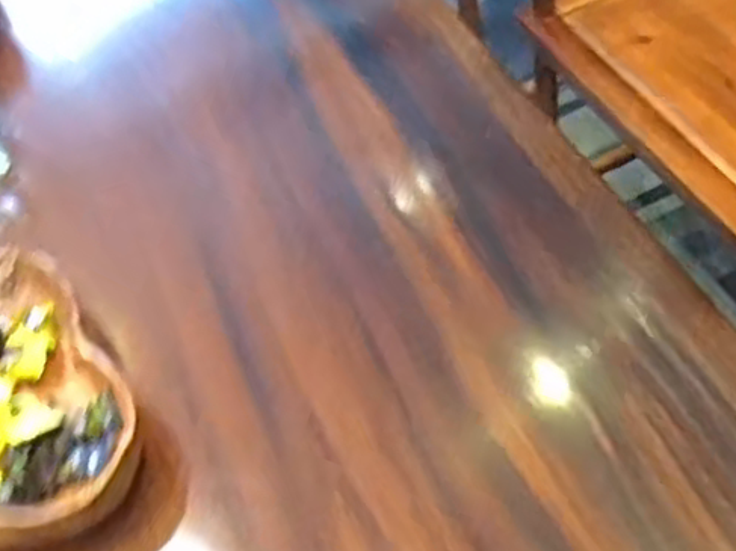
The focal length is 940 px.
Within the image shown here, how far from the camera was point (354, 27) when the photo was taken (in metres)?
0.798

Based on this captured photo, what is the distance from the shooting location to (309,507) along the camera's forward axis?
52.9 centimetres

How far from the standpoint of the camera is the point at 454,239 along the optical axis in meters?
0.633

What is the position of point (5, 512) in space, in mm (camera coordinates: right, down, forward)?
(-192, 127, 521)

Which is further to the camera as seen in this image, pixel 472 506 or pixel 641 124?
pixel 641 124

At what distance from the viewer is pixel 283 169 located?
2.277ft

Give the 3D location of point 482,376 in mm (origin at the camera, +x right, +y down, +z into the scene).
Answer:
(70, 61, 561)

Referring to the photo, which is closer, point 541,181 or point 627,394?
point 627,394

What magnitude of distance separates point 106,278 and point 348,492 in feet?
0.853

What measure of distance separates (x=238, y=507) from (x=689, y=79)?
84.0 cm

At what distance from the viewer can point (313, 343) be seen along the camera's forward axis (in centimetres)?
59.7

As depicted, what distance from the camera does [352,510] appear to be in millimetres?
521

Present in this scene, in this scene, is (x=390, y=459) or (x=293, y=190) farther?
(x=293, y=190)

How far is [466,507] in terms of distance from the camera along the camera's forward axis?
1.663ft

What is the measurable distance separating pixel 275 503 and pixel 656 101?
78.4 centimetres

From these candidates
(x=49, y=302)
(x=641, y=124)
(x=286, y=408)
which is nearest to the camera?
(x=286, y=408)

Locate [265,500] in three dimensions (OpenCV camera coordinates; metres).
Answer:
(-0.057, 0.127, 0.537)

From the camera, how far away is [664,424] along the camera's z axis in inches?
20.16

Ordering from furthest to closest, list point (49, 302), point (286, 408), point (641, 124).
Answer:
1. point (641, 124)
2. point (49, 302)
3. point (286, 408)

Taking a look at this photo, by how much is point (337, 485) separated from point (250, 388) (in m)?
0.092

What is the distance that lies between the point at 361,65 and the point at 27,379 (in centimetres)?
36.4

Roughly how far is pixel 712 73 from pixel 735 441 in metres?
0.760

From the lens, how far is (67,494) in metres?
0.532
